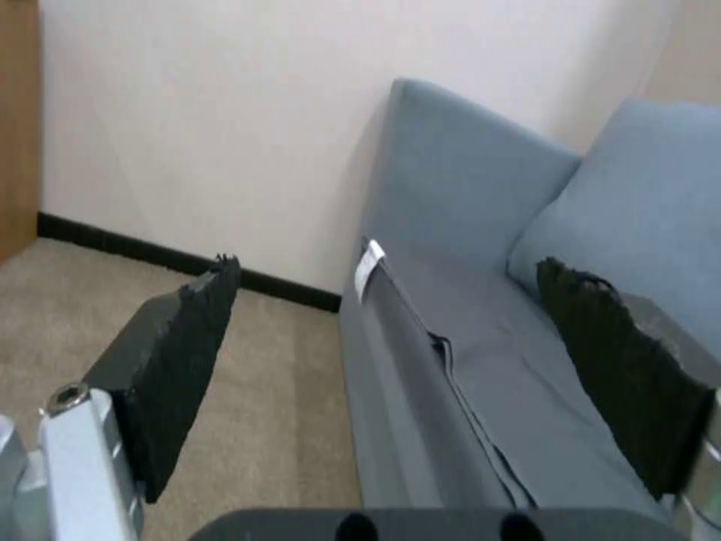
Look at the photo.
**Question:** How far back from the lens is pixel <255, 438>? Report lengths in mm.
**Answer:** 712 millimeters

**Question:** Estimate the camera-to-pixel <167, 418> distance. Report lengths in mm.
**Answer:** 77 millimeters

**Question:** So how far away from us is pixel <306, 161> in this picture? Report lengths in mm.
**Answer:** 1041 millimeters

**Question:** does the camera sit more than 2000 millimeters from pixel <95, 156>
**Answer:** nope

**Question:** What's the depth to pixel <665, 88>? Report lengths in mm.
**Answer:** 1112 millimeters

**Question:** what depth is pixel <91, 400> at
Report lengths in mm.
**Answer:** 64 millimeters

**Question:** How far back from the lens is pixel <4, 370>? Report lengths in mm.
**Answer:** 631 millimeters

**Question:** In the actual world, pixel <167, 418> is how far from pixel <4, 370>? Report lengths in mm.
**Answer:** 806 millimeters

